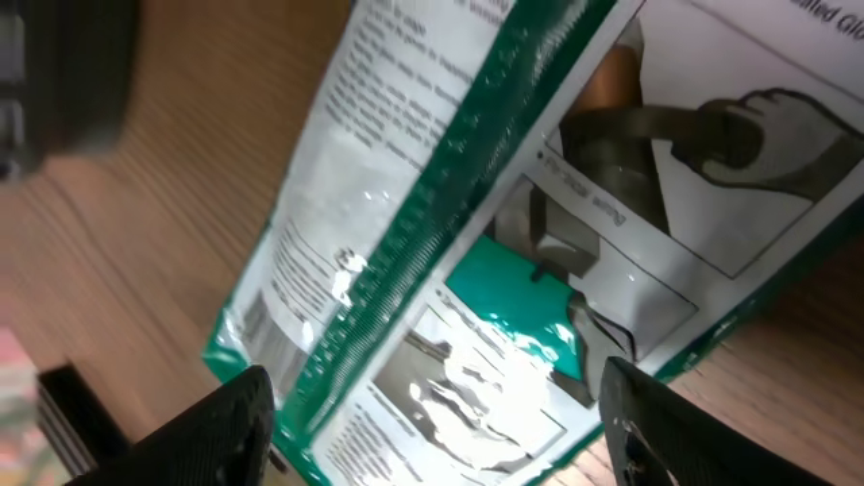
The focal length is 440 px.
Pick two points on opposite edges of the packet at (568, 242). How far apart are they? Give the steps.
Real size ≈ 17.6 cm
Edges: (259, 242), (832, 242)
Size in the image = 832 - 259 = 573 px
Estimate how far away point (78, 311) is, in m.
0.33
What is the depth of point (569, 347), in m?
0.12
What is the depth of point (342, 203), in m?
0.15
